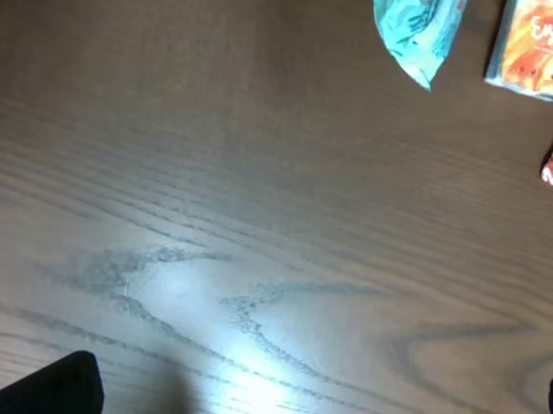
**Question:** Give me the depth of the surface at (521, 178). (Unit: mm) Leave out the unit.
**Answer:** 309

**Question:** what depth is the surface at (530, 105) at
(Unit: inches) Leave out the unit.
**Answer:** 11.8

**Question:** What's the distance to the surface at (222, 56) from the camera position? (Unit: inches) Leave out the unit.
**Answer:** 11.5

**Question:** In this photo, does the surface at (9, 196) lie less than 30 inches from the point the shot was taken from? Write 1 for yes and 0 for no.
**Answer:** 1

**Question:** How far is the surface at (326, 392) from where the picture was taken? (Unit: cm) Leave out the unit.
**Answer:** 33.3

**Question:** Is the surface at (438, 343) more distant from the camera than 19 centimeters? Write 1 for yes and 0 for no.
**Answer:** 1

